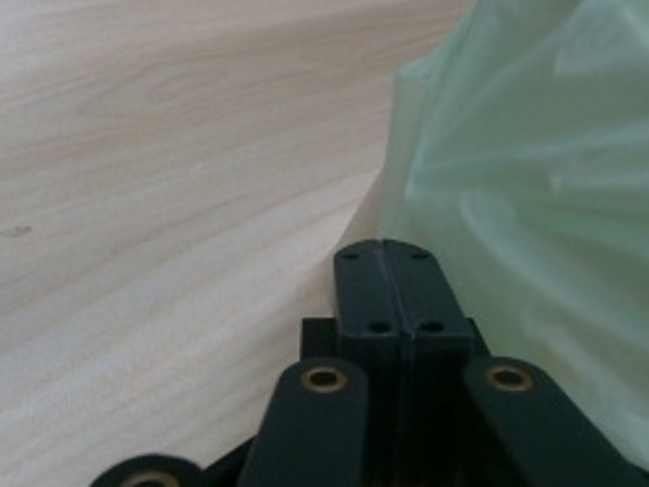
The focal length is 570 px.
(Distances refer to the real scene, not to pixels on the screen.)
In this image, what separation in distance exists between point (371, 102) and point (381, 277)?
0.17 meters

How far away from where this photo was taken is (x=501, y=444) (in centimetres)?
6.2

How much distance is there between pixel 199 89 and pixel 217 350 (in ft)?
0.36

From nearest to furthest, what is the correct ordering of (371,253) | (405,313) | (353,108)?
(405,313) < (371,253) < (353,108)

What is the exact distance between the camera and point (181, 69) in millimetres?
236

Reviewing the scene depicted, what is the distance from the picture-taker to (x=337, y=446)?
0.06m

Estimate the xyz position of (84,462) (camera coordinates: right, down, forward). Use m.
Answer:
(-0.069, 0.063, 0.162)

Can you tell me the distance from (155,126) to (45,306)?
0.263ft

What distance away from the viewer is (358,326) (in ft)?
0.28

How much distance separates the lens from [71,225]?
19.2 cm

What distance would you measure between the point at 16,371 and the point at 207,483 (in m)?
0.13

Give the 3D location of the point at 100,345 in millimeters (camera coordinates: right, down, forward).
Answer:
(-70, 32, 178)

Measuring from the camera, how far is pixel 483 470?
2.69 inches

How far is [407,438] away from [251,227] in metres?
0.14

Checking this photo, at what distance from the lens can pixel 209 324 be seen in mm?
191

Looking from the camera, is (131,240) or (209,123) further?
(209,123)

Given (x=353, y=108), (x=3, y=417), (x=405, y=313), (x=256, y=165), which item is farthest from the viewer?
(x=353, y=108)

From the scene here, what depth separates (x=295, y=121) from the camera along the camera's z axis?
0.794 ft

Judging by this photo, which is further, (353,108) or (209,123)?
(353,108)

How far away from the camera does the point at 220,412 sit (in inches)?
7.06

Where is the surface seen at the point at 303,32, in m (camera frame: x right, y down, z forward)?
(-0.010, -0.100, 0.268)

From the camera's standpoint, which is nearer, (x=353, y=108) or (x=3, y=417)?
(x=3, y=417)

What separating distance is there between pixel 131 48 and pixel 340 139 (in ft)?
0.31
